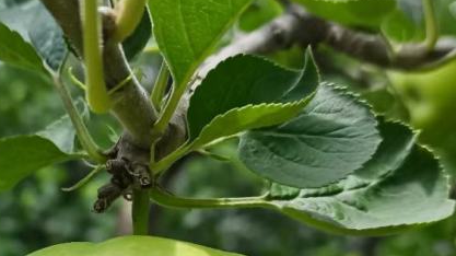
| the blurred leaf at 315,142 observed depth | 29.6 cm. |
